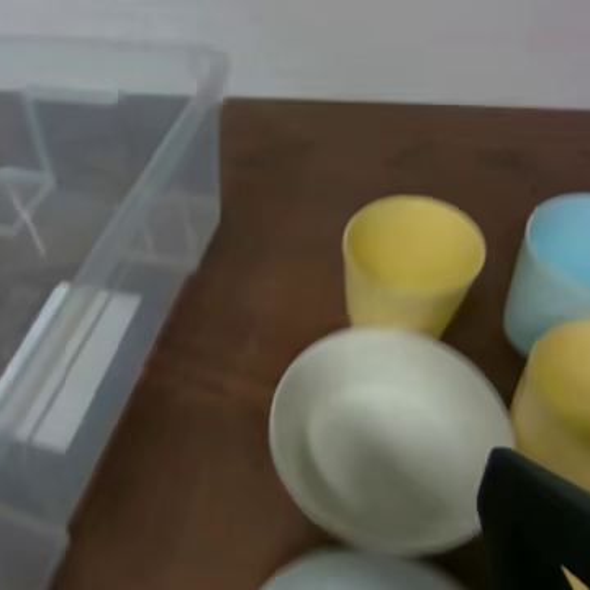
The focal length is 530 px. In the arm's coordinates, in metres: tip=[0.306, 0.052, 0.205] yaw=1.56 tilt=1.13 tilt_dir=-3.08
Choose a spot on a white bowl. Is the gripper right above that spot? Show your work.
White bowl: at (389, 412)
Where the gripper would land: below the picture
Gap right in the picture ≈ 0.071 m
Gap up in the picture ≈ 0.118 m
Picture right, in the arm's axes = (cos(yaw), sin(yaw)) = (cos(1.56), sin(1.56)) = (0.011, 1.000)
Picture up, in the arm's axes = (-sin(yaw), cos(yaw)) = (-1.000, 0.011)
Move = gap right × picture right + gap up × picture up = 0.071 × (0.011, 1.000) + 0.118 × (-1.000, 0.011) = (-0.117, 0.072) m
Goal = tip + move = (0.306, 0.052) + (-0.117, 0.072) = (0.189, 0.124) m
Length of the move = √((-0.117)² + 0.072²) = 0.137 m
Lined up (within 0.02 m)? 0.137 ≥ 0.02, so no
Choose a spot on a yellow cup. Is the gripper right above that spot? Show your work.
Yellow cup: at (413, 243)
Where the gripper would land: below the picture
Gap right in the picture ≈ 0.098 m
Gap up in the picture ≈ 0.205 m
Picture right, in the arm's axes = (cos(yaw), sin(yaw)) = (cos(1.56), sin(1.56)) = (0.011, 1.000)
Picture up, in the arm's axes = (-sin(yaw), cos(yaw)) = (-1.000, 0.011)
Move = gap right × picture right + gap up × picture up = 0.098 × (0.011, 1.000) + 0.205 × (-1.000, 0.011) = (-0.204, 0.100) m
Goal = tip + move = (0.306, 0.052) + (-0.204, 0.100) = (0.102, 0.152) m
Length of the move = √((-0.204)² + 0.100²) = 0.227 m
Lined up (within 0.02 m)? 0.227 ≥ 0.02, so no
